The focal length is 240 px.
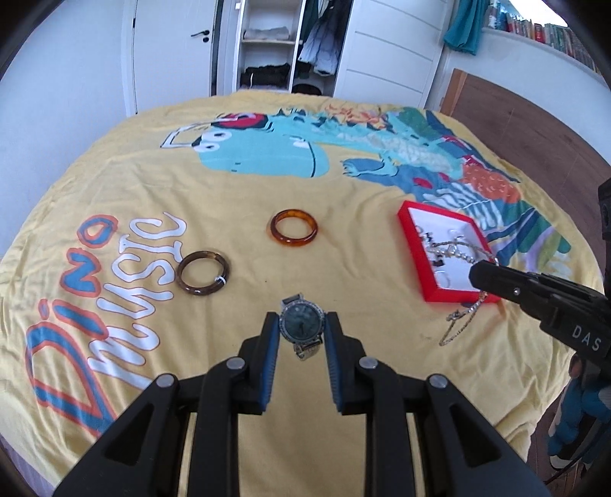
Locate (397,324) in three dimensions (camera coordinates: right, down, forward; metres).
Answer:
(0.128, 0.090, 0.290)

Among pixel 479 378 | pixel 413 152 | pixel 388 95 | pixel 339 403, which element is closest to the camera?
pixel 339 403

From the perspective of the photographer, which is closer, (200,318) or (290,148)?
(200,318)

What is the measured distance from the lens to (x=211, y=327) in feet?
0.830

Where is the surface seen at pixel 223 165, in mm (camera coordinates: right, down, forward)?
(-174, -205, 473)

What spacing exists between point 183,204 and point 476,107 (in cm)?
158.0

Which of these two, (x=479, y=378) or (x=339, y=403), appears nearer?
(x=339, y=403)

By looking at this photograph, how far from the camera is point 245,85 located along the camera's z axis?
128.8cm

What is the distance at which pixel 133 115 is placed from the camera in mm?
1481

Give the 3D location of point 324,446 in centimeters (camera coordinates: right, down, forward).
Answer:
(2.3, 19.3, 18.3)

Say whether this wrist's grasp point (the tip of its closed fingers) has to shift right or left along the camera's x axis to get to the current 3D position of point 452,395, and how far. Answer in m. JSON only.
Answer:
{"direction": "right", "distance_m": 0.049}

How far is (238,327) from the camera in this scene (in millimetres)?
260

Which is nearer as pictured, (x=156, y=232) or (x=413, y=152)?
(x=156, y=232)

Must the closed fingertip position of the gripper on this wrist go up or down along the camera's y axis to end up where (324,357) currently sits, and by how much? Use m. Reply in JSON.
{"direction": "down", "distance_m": 0.079}

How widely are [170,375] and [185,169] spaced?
497mm

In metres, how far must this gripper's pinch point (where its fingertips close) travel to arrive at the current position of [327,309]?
0.170

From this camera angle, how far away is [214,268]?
0.310 metres

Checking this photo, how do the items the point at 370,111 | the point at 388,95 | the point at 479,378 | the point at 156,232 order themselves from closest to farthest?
the point at 479,378, the point at 156,232, the point at 370,111, the point at 388,95

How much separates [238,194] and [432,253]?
14.90 inches

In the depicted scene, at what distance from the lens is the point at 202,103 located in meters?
0.847

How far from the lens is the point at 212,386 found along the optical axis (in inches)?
2.56

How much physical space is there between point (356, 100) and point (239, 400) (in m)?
1.728

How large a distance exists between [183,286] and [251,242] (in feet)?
0.400

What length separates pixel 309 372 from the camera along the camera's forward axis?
0.237 metres

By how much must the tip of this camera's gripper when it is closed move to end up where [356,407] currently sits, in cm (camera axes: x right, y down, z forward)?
(1.8, 1.5, -6.5)

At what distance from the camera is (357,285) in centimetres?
32.5

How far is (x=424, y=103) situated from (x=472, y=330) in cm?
180.4
